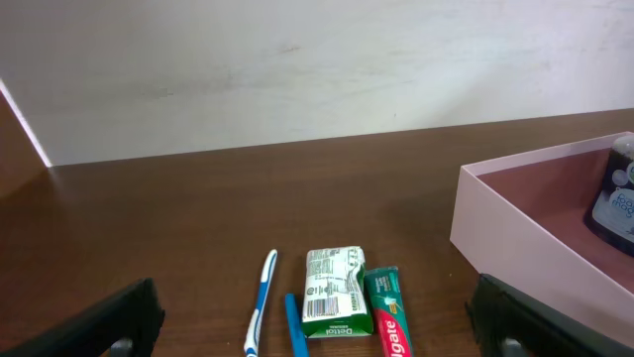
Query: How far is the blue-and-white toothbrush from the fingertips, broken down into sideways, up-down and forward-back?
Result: About 5.2 centimetres to the left, 15.7 centimetres down and 10.2 centimetres forward.
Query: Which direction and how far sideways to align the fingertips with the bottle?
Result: Around 28.6 centimetres to the right.
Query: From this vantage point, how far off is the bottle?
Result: That's 31.2 centimetres.
